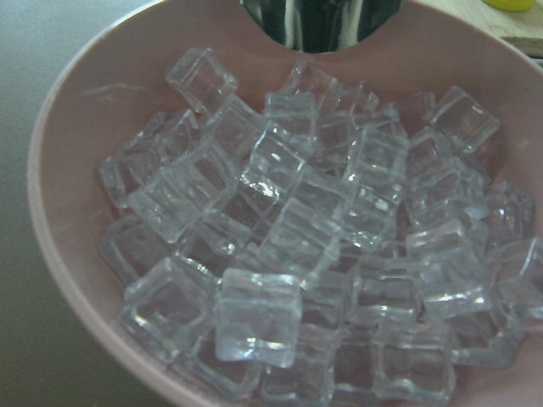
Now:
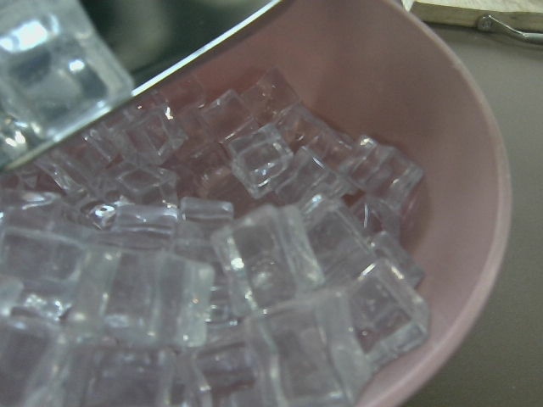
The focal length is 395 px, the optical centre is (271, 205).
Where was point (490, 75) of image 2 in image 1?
hidden
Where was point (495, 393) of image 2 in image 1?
out of view
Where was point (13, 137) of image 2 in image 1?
out of view
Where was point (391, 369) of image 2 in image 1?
out of view
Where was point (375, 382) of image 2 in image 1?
out of view
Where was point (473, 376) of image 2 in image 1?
out of view
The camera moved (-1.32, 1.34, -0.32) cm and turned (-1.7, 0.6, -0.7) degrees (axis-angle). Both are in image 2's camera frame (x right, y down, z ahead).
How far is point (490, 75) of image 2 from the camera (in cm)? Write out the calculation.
Same point in image 1: hidden, so can't triangulate
Depth ≈ 31.1 cm
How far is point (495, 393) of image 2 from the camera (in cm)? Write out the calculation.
Same point in image 1: out of view, so can't triangulate
Depth ≈ 18.1 cm
